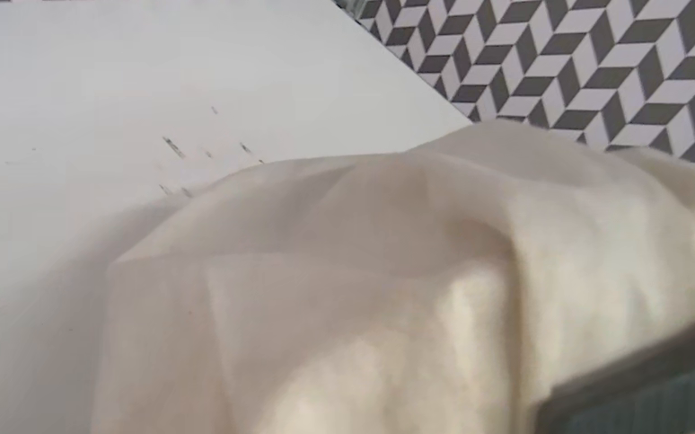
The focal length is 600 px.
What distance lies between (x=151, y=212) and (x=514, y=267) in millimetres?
248

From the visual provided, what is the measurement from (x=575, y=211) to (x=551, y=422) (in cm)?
3.3

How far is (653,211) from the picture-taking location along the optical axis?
0.115m

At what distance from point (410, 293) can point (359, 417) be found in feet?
0.070

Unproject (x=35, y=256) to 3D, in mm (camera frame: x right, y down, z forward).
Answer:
(-143, 16, 255)

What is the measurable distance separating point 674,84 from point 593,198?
538 mm

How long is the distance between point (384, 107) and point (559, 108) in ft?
0.604

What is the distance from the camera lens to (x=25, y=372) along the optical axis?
21.3 cm

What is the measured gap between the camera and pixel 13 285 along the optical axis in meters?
0.237

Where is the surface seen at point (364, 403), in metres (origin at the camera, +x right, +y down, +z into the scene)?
(0.002, 0.025, 0.088)

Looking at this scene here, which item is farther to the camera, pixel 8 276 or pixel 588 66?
pixel 588 66

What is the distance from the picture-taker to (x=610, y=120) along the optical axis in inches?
24.82

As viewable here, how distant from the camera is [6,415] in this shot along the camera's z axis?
19.7cm

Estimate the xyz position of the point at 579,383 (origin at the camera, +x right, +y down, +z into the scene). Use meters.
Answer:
(0.032, 0.023, 0.099)

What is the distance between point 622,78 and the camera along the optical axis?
61.9 centimetres

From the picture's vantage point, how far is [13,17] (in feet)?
1.261

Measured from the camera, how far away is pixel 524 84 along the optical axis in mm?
661

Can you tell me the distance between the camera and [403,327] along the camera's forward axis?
95 millimetres

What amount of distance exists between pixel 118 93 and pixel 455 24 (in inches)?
15.66
